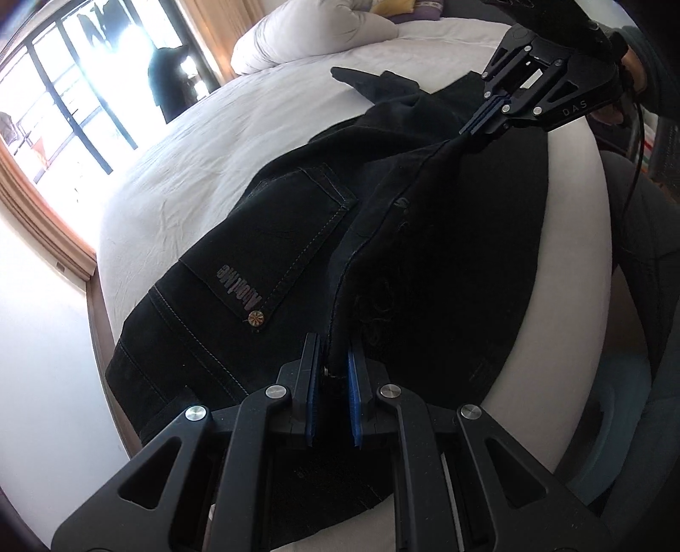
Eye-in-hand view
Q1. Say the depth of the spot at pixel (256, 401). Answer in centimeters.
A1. 7.3 cm

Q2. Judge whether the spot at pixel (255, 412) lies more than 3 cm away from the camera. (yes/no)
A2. yes

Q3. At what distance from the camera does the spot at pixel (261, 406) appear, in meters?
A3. 0.071 m

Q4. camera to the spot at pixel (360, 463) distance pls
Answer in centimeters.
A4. 11.1 cm

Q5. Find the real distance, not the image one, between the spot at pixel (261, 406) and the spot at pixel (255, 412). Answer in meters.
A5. 0.003 m

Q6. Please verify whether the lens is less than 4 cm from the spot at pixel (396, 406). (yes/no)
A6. no

